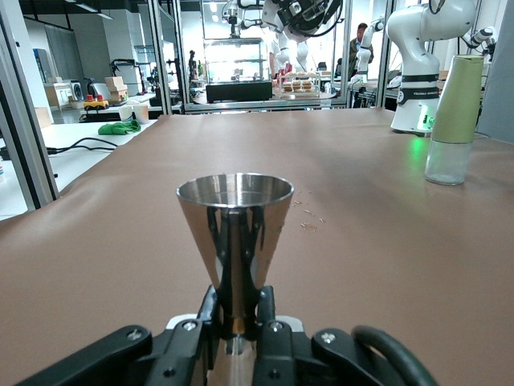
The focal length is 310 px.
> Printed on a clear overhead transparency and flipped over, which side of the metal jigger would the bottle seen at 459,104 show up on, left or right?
left
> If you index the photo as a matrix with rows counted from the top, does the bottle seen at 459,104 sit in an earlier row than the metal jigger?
yes
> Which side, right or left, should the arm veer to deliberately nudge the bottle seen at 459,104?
right
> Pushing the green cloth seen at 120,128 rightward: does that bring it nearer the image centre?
yes
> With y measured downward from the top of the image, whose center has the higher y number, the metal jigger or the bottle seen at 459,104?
the metal jigger
